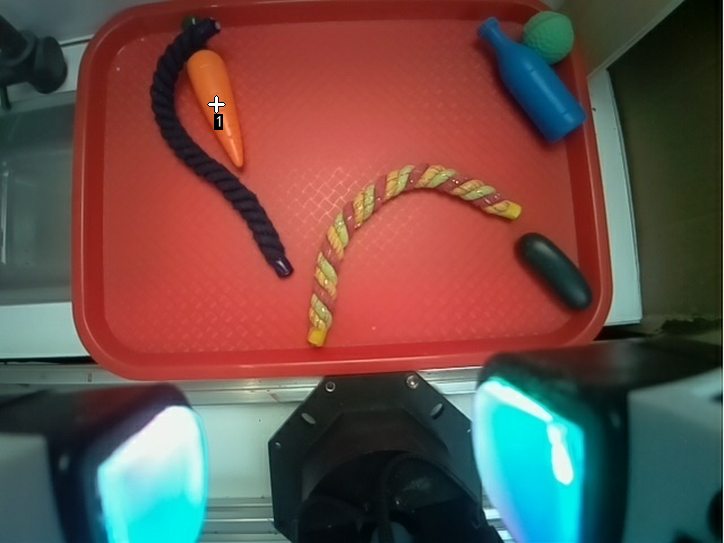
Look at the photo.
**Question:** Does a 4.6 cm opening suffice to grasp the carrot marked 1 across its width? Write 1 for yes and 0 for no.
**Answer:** 1

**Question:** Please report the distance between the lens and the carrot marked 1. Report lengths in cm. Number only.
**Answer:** 27.4

